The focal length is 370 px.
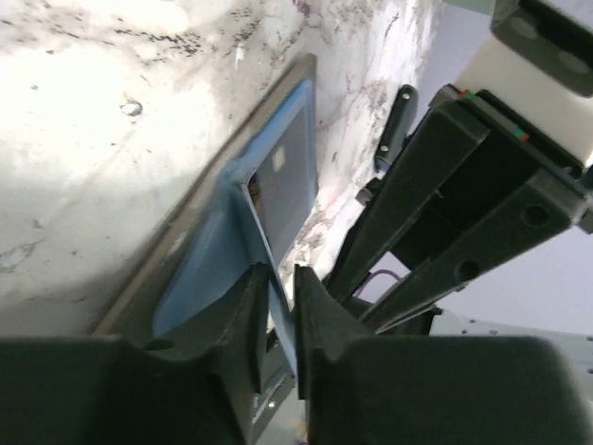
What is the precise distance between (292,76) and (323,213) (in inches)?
6.50

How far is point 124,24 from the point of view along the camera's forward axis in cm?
8.7

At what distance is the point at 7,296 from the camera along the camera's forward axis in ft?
0.269

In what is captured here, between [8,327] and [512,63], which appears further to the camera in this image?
[512,63]

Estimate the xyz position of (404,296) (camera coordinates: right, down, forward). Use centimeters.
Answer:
(4.6, 3.1, 15.7)

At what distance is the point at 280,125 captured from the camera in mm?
161

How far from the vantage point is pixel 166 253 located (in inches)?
5.03

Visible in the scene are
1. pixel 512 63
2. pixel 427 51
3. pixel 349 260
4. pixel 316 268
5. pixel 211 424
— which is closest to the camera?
pixel 211 424

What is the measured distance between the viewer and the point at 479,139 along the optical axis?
132mm

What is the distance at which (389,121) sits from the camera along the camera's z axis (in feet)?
1.548

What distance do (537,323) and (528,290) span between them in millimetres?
67

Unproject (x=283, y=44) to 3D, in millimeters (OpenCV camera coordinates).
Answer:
(-6, -77, 161)

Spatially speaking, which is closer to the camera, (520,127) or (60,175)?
(60,175)

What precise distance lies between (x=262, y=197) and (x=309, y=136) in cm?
5.6

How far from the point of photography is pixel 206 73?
0.120 m

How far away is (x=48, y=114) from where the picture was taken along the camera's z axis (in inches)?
3.06

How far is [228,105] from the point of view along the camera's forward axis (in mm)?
138

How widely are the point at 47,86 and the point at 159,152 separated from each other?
0.125 feet

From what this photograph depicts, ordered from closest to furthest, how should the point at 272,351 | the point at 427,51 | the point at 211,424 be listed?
the point at 211,424 < the point at 272,351 < the point at 427,51

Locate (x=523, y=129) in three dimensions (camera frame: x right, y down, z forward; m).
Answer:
(0.086, -0.035, 0.140)

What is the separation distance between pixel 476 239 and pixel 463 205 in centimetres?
2.4

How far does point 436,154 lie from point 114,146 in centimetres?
11.2
